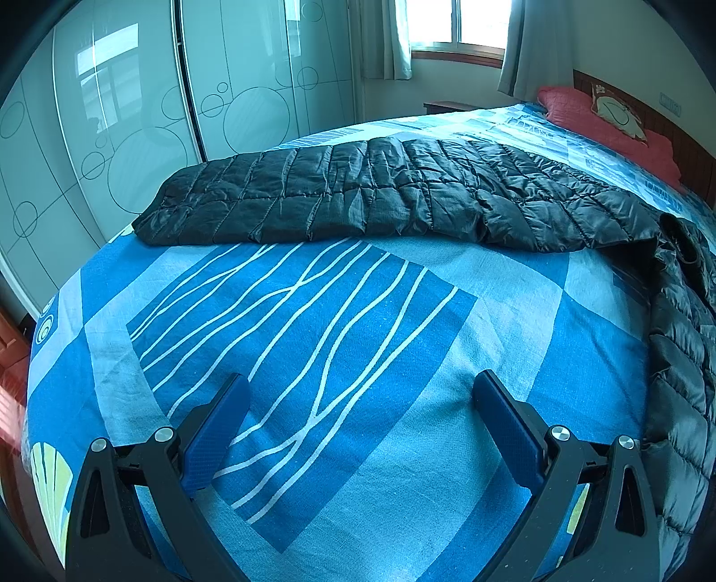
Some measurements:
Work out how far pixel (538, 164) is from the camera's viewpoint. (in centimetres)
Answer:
It's about 21.5 centimetres away.
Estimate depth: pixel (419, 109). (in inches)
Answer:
64.4 inches.
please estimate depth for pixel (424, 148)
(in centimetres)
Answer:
Its depth is about 23.6 centimetres.
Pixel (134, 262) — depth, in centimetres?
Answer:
Close to 16.6 centimetres.
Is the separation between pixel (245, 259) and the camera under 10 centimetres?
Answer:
no
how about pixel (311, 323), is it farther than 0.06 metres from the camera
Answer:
yes
